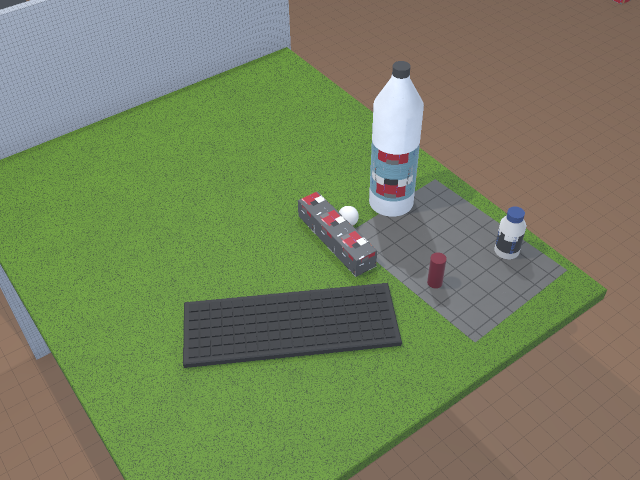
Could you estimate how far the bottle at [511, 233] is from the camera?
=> 4.3ft
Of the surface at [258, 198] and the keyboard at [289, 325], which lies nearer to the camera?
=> The keyboard at [289, 325]
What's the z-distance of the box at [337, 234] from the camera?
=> 4.4ft
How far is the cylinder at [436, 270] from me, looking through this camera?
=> 4.2ft
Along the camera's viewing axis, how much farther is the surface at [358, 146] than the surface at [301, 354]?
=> 1.3ft
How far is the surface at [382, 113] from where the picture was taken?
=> 4.2ft
